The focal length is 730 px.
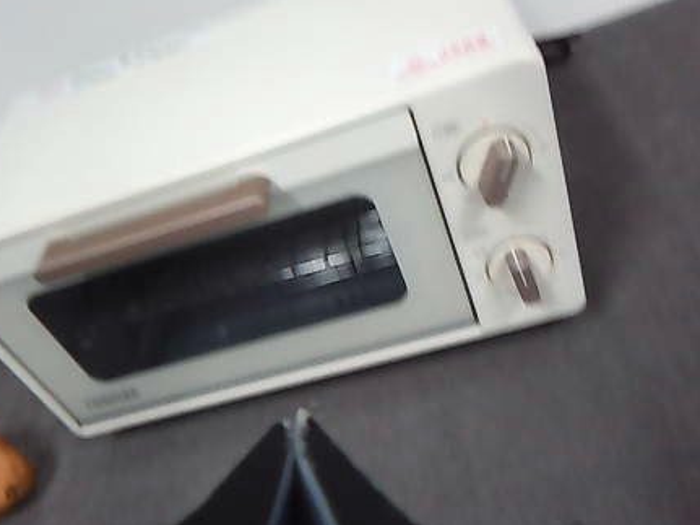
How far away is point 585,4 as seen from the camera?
760 millimetres

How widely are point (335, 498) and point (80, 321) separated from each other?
0.389m

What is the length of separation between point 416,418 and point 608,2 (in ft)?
1.673

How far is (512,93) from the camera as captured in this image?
1.174ft

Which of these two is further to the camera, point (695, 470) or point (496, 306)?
point (496, 306)

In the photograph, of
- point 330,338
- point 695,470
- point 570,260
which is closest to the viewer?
point 695,470

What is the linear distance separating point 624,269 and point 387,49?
0.225 meters

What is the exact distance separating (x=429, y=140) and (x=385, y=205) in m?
0.044

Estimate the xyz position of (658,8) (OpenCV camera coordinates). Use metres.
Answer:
(0.292, -0.240, 0.734)

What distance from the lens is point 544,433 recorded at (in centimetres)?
43.0

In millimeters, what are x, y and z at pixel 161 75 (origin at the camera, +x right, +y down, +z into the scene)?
(-128, -127, 496)

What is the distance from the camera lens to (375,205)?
0.396 meters

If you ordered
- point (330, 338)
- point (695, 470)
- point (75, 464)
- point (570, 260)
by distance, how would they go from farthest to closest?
point (75, 464) > point (330, 338) > point (570, 260) > point (695, 470)

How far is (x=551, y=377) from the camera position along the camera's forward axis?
456mm

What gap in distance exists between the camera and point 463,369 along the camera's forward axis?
18.93 inches

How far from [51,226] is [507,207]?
24.7 centimetres

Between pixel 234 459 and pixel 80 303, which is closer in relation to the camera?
pixel 80 303

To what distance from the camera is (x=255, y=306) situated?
17.77 inches

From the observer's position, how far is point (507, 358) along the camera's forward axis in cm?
47.7

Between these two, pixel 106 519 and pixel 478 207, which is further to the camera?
pixel 106 519

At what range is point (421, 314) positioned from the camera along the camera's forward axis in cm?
45.3

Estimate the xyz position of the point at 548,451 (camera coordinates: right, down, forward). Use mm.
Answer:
(112, 107, 420)

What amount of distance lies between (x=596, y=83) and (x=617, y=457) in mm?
383
